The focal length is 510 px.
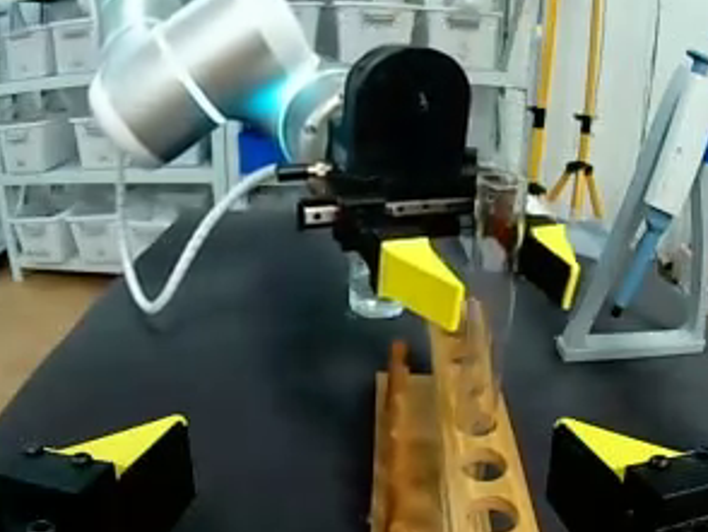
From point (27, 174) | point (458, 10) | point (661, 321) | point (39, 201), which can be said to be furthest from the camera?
point (39, 201)

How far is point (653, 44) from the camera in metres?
2.101

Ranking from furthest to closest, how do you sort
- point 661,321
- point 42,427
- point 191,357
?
point 661,321, point 191,357, point 42,427

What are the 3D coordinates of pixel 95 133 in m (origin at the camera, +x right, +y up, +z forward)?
(-1.098, 0.548, 1.902)

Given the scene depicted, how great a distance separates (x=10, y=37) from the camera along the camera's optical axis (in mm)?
1740

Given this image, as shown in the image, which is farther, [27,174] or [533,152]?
[27,174]

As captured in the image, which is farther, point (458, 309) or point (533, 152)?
point (533, 152)

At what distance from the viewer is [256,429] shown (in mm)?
351

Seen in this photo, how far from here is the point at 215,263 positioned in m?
0.614

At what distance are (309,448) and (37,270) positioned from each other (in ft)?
8.246

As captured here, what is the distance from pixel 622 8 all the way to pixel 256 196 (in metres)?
2.033

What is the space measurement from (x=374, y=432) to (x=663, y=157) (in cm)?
28.4

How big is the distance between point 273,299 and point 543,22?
1.594 m

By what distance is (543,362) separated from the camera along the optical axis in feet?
1.406

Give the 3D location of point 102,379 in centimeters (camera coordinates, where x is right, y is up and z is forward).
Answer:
(-21.6, -9.8, 39.2)

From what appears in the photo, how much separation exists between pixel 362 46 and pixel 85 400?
62.85 inches

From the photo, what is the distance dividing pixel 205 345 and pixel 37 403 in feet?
0.545

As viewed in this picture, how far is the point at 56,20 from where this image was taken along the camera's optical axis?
2101 mm

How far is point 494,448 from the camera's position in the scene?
0.220 m

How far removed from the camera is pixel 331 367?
16.82 inches

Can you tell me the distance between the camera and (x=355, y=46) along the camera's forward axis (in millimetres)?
1677

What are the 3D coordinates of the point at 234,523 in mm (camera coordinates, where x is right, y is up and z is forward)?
(-72, -154, 271)

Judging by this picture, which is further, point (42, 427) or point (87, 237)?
point (87, 237)
